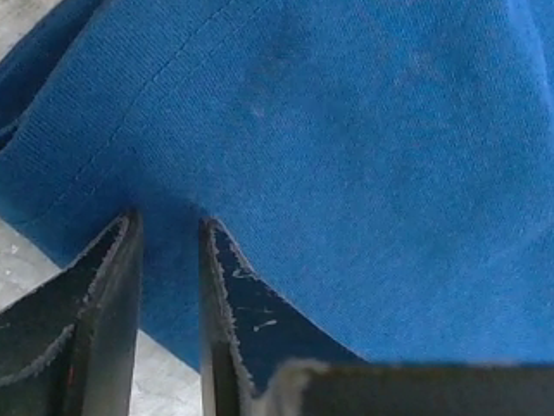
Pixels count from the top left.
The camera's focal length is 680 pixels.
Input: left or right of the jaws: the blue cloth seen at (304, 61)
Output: right
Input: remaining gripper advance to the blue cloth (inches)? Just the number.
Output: 1.1
